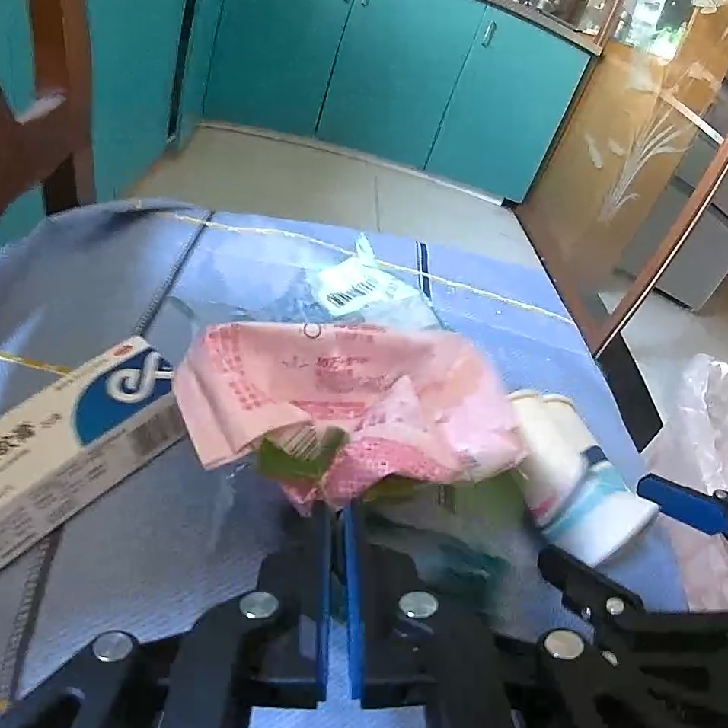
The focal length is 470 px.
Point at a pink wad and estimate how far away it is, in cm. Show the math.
Location: (337, 411)
Edge pixels: (183, 414), (514, 414)
Size in pixels = 514 - 183 = 331 px
Real size ≈ 11.1 cm
Depth = focal length × real size / size in pixels = 470 × 11.1 / 331 = 15.8 cm
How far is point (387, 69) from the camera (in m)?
1.304
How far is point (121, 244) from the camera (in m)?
0.280
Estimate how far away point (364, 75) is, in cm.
132.5
